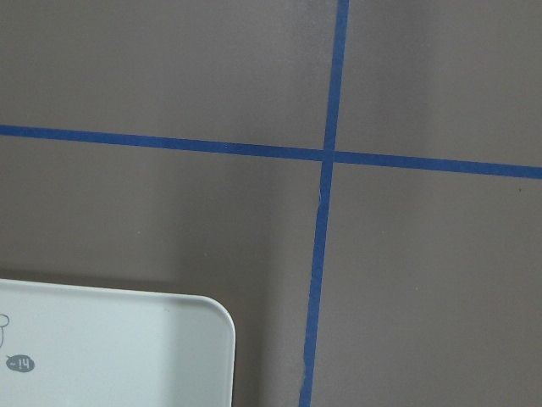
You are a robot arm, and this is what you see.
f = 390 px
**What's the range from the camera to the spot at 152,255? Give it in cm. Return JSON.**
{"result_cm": 36.1}

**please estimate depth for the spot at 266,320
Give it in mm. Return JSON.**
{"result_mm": 351}

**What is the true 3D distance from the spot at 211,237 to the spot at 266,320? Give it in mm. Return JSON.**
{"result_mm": 89}

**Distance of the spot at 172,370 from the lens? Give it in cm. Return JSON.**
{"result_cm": 35.4}

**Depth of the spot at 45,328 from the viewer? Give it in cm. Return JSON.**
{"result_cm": 36.5}

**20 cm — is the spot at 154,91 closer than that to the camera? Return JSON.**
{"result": false}

